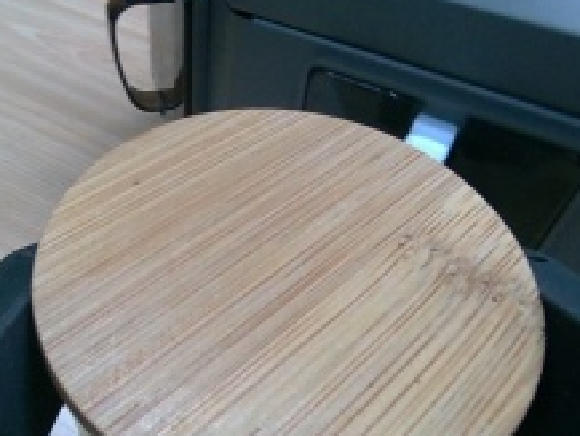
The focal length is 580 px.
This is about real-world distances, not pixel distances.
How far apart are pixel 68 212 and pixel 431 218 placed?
0.146 feet

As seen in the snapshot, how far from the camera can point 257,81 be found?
19.5cm

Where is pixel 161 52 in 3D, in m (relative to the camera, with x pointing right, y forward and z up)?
(-0.060, 0.266, 0.076)

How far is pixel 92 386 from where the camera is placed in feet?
0.17

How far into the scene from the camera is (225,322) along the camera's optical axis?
2.37 inches

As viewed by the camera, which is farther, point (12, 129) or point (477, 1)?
point (12, 129)

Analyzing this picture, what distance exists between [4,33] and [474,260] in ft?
1.35

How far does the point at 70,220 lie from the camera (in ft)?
0.22

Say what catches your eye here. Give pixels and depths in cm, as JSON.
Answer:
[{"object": "round bamboo lid", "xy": [287, 308], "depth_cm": 6.2}]

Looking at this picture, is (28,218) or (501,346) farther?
(28,218)

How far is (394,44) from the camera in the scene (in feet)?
0.55

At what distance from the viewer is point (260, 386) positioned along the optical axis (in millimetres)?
56

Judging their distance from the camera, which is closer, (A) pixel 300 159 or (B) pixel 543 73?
(A) pixel 300 159

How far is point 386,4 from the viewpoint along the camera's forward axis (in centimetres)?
16.3

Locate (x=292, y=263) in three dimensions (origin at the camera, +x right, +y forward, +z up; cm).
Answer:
(0.0, 6.7, -0.5)

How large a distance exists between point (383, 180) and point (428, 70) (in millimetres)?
102

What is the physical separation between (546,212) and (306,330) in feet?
0.45

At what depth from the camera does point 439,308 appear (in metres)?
0.07
